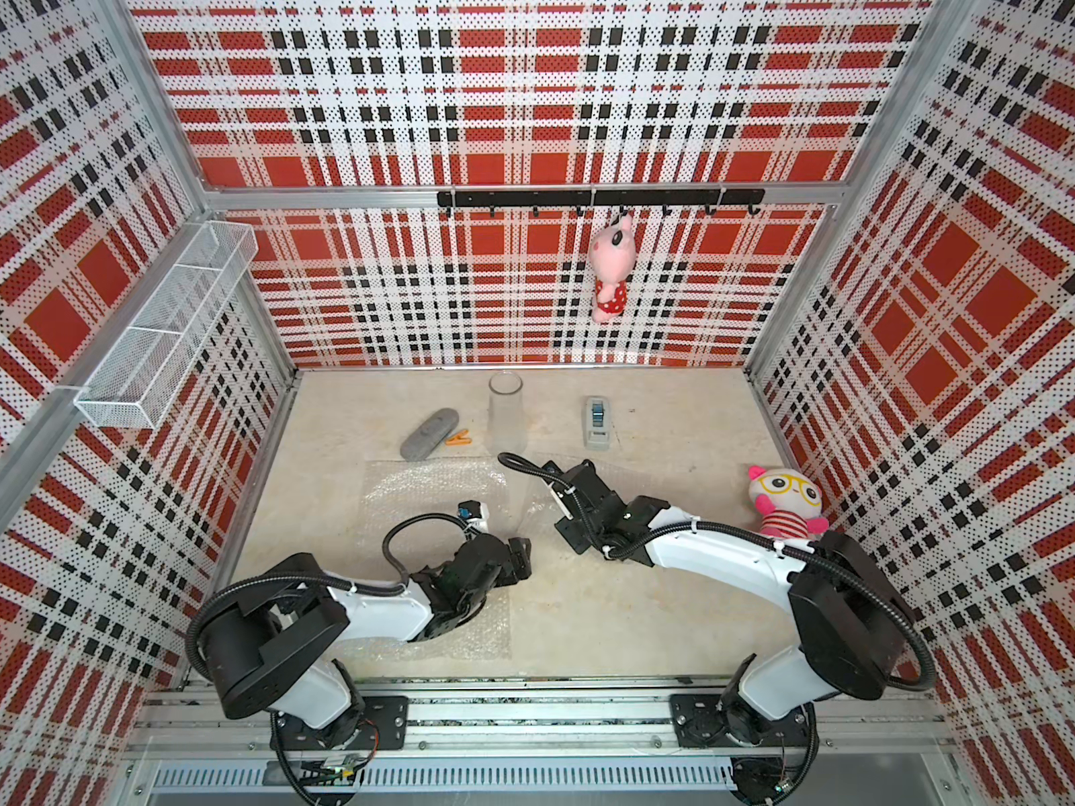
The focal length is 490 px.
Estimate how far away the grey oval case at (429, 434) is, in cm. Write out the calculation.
Edge pixels: (404, 458), (454, 409)
Real size ≈ 16.3 cm
Size in pixels = √((454 − 404)² + (458 − 409)²) = 70 px
Distance = focal length × real size ÷ size in pixels = 490 × 16.3 ÷ 70 = 114.1 cm
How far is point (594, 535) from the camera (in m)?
0.656
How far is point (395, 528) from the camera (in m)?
0.784
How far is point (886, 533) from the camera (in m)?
0.854
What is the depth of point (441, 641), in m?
0.822
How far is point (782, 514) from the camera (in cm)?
90.0
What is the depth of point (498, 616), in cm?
85.0
